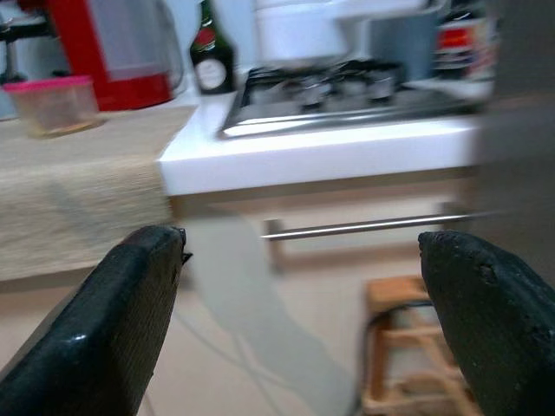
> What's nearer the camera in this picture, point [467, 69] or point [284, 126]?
point [284, 126]
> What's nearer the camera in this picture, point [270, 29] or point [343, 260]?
point [343, 260]
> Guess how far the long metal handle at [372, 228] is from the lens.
340 millimeters
